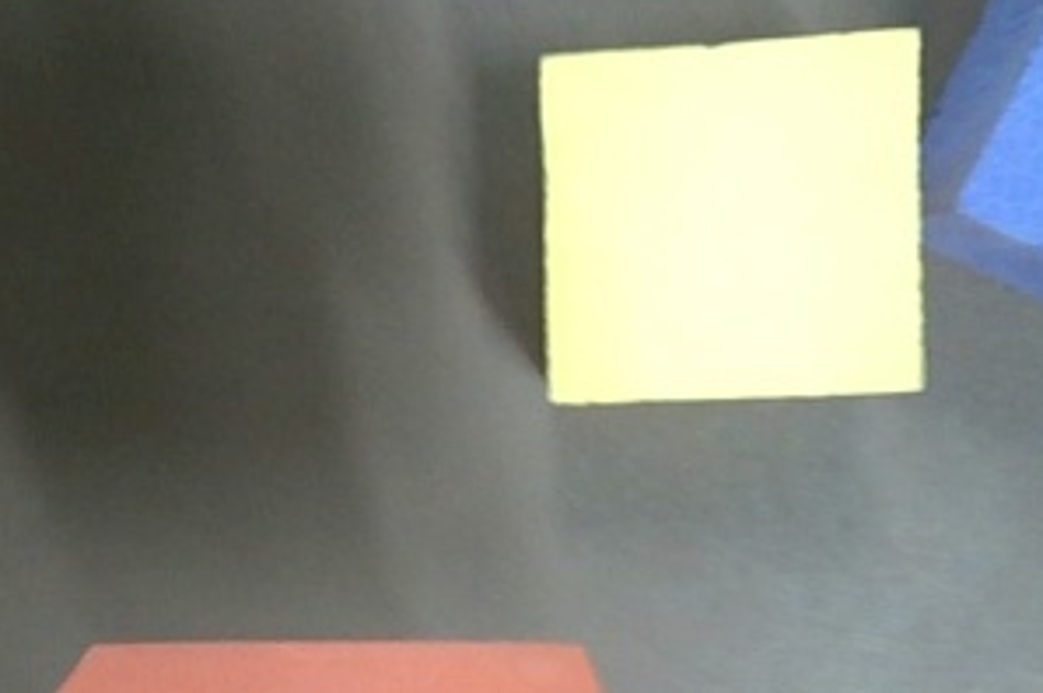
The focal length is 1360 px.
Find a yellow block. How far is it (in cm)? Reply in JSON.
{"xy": [733, 183], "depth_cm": 22.5}
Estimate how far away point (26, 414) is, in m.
0.301
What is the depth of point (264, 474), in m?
0.299
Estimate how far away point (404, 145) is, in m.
0.285
